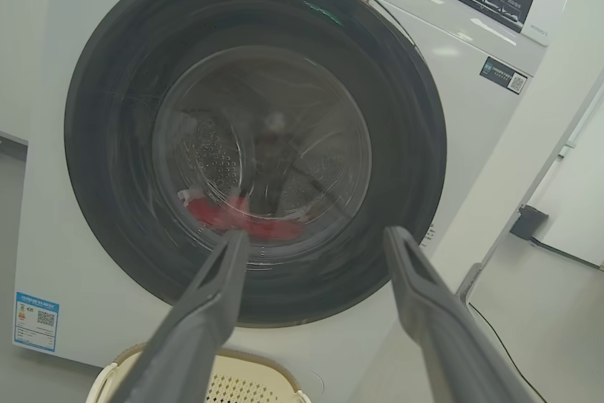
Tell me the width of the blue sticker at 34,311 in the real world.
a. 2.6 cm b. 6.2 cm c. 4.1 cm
b.
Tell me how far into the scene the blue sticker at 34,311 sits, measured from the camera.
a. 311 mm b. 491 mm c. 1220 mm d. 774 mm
b.
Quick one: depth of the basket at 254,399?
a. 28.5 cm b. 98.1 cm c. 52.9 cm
c.
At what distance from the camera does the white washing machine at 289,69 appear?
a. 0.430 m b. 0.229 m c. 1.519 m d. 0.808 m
a.
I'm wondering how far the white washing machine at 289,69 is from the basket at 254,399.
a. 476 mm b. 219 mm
a.
